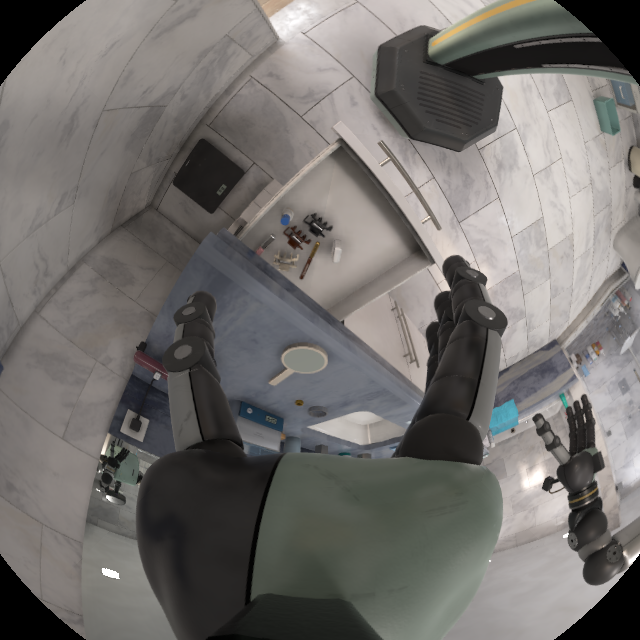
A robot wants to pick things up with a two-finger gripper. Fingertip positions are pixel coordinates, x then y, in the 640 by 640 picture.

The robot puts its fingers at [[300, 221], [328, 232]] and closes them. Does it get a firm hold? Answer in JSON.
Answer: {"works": true}

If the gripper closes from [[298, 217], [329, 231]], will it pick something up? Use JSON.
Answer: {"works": true}

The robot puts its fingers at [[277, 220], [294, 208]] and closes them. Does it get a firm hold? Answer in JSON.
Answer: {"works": true}

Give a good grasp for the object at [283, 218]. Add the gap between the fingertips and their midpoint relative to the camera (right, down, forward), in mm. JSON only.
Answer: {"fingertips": [[277, 211], [296, 218]], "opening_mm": 44, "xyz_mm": [-70, -224, 475]}

